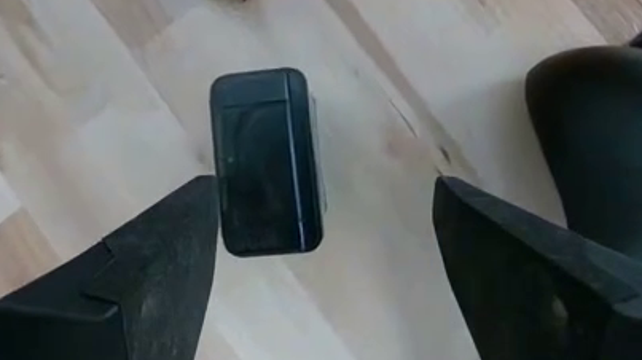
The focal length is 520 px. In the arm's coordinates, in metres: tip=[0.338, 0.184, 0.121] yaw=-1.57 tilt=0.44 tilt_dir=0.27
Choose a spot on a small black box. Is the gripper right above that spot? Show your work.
Small black box: at (266, 158)
Where the gripper would land: (340, 168)
Offset right in the picture: about -0.021 m
Offset up in the picture: about 0.007 m
Picture right, in the arm's axes = (cos(yaw), sin(yaw)) = (cos(-1.57), sin(-1.57)) = (0.001, -1.000)
Picture up, in the arm's axes = (-sin(yaw), cos(yaw)) = (1.000, 0.001)
Move = offset right * picture right + offset up * picture up = -0.021 * (0.001, -1.000) + 0.007 * (1.000, 0.001) = (0.007, 0.021) m
Goal = tip + move = (0.338, 0.184) + (0.007, 0.021) = (0.345, 0.205) m
Distance to move = sqrt(0.007^2 + 0.021^2) = 0.022 m
Lined up (within 0.02 m)? 0.022 >= 0.02, so no
